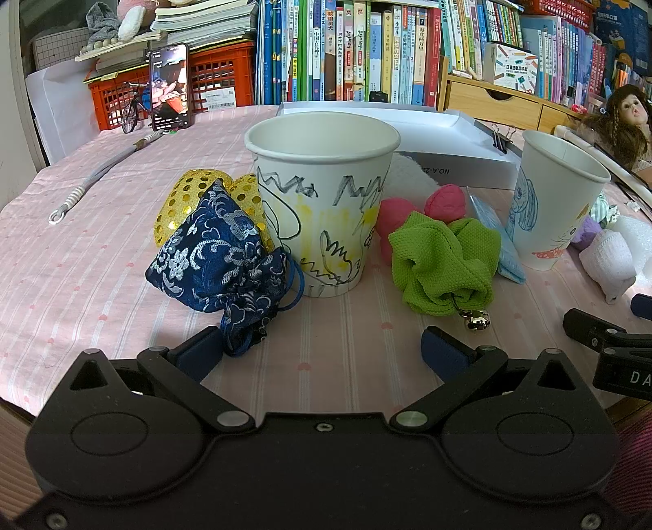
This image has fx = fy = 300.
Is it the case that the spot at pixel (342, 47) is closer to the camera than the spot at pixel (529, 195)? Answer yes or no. No.
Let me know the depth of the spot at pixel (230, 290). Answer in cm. 14.6 cm, roughly.
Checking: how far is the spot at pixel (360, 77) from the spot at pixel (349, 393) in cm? I get 58.2 cm.
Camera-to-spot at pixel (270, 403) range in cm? The camera is 12.5 cm from the spot at pixel (270, 403).
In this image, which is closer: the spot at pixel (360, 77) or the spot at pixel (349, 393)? The spot at pixel (349, 393) is closer to the camera.
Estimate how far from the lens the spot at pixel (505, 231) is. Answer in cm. Close to 20.2 cm.
